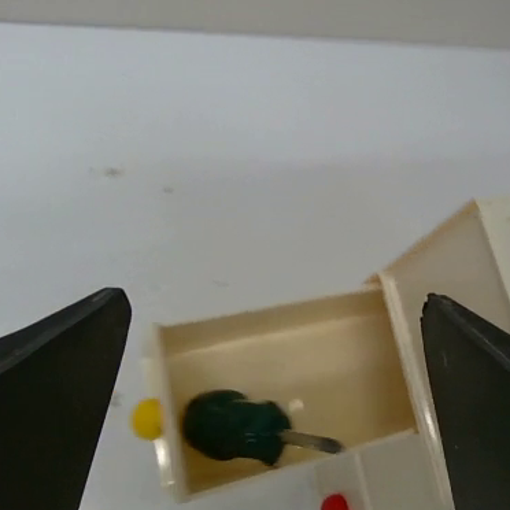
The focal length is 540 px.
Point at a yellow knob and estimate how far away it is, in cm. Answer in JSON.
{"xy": [146, 418], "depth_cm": 23.7}
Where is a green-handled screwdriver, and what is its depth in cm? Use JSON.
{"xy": [231, 425], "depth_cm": 22.5}
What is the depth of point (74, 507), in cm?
11.7
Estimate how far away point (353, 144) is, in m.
0.505
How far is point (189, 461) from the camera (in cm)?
22.3
